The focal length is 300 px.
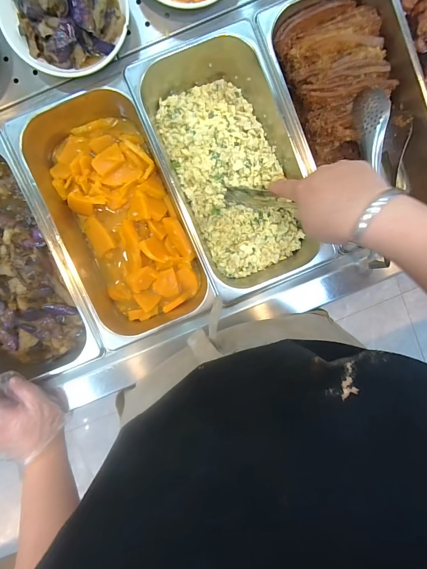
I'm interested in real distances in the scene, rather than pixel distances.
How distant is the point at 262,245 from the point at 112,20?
0.327 m

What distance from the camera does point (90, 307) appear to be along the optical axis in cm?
40.0

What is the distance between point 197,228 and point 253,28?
257mm

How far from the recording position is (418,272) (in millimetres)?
251

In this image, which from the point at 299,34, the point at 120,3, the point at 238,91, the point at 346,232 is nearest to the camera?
the point at 346,232

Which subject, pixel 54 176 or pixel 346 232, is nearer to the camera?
pixel 346 232

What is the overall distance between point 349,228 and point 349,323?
1266 mm

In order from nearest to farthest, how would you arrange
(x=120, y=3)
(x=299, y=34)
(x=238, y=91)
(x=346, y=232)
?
(x=346, y=232) → (x=120, y=3) → (x=299, y=34) → (x=238, y=91)

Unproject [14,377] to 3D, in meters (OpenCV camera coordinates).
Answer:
(-0.258, 0.121, 0.389)

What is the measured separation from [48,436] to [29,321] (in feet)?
0.526

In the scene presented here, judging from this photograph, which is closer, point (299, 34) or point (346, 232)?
point (346, 232)

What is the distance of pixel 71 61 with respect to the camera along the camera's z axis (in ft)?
1.172

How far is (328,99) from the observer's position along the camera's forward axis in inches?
15.33

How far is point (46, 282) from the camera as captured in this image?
42.1 cm

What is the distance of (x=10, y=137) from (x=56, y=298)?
0.700ft

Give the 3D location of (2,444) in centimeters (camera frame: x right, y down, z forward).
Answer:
(-25.4, 19.3, 36.1)

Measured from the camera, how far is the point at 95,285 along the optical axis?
42.6 cm

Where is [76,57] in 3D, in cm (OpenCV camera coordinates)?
(-16.3, -27.1, 35.7)

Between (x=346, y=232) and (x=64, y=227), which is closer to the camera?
(x=346, y=232)

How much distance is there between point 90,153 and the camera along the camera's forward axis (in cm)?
43.0

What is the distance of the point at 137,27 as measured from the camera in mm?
372

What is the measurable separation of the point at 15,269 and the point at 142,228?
18.8cm

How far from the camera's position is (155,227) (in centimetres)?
43.8
